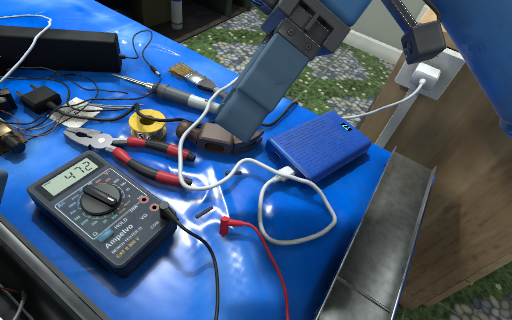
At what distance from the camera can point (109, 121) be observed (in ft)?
1.288

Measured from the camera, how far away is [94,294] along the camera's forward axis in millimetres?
259

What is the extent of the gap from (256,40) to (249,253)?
6.456 feet

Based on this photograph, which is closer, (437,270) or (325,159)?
(325,159)

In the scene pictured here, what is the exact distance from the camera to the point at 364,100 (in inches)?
70.66

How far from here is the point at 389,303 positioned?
11.08 inches

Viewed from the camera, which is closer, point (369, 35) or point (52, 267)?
point (52, 267)

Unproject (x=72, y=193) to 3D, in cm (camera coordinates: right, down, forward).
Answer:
(-17.0, 3.1, 28.9)

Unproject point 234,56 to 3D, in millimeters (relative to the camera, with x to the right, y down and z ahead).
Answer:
(-130, -626, 1885)

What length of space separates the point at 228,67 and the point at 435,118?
135.9 centimetres

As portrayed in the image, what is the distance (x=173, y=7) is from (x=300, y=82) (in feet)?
2.899

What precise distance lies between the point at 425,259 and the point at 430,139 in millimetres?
385

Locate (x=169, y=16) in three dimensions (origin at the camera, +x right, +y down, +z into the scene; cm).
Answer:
(-55.1, -91.4, 198.5)

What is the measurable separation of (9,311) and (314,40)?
29.9cm

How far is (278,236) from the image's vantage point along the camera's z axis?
32.4cm

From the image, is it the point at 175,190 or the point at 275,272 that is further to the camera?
the point at 175,190

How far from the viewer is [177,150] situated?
364 mm

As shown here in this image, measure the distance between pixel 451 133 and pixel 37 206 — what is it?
68.6cm

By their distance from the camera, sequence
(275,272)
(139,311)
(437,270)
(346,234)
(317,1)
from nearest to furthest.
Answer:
(317,1)
(139,311)
(275,272)
(346,234)
(437,270)

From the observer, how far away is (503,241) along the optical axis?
694 mm

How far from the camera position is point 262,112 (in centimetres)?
22.1

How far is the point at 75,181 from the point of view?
0.978 ft

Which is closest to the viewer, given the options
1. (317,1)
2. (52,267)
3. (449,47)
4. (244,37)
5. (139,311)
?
(317,1)
